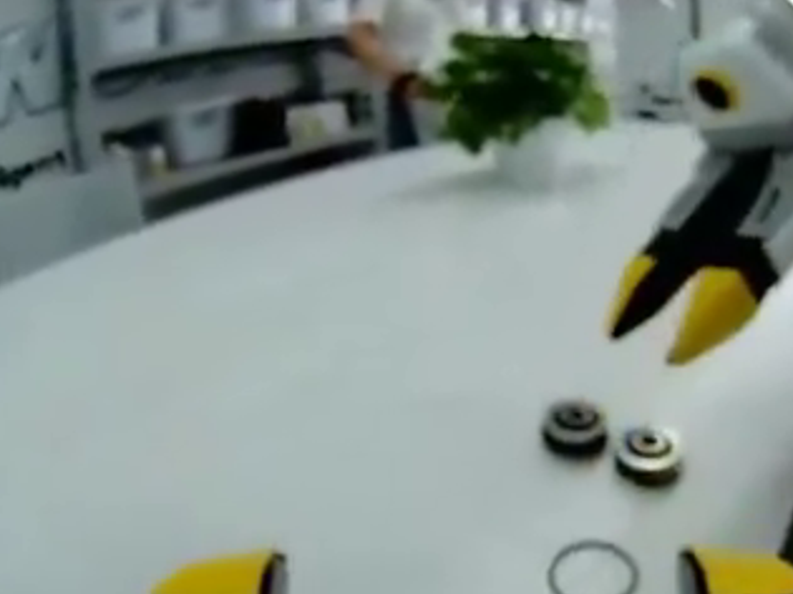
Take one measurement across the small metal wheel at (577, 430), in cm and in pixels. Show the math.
Physical span ~ 3.9 cm
Opposite edges: (542, 430), (605, 430)
Apparent span = 605 - 542 = 63 px
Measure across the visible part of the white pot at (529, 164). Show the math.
Physical span ~ 13.3 cm
Opposite edges: (494, 156), (565, 156)
Apparent span = 565 - 494 = 71 px
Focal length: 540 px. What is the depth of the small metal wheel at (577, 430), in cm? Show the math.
Distance = focal length * physical span / apparent span = 540 * 3.9 / 63 = 33.4 cm
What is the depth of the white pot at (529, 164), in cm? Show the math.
Distance = focal length * physical span / apparent span = 540 * 13.3 / 71 = 101.2 cm
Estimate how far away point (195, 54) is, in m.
1.871
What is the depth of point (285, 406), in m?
0.391
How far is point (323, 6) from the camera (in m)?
2.150
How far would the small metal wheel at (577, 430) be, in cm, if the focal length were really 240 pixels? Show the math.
Distance = focal length * physical span / apparent span = 240 * 3.9 / 63 = 14.9 cm
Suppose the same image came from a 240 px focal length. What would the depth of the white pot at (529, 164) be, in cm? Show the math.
Distance = focal length * physical span / apparent span = 240 * 13.3 / 71 = 45.0 cm
